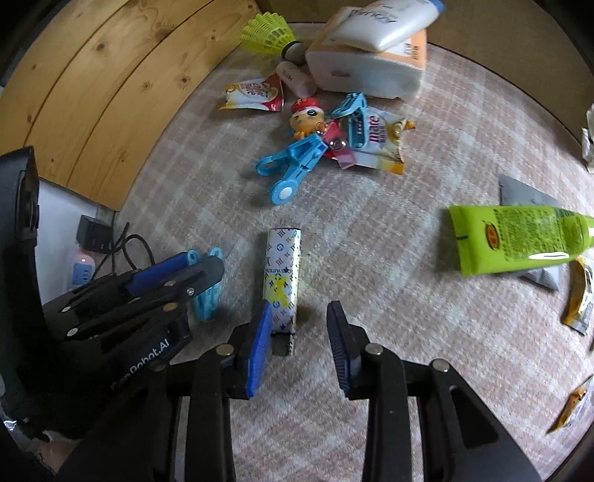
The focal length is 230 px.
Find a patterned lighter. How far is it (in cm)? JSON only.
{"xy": [281, 278], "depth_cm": 13.9}
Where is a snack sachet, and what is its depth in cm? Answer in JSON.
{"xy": [379, 145], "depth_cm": 12.7}
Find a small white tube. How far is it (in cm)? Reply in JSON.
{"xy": [295, 79], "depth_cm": 15.3}
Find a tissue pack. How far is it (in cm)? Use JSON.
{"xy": [371, 71], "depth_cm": 11.4}
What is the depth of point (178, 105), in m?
0.225
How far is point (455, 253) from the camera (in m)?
0.117
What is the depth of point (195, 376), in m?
0.063
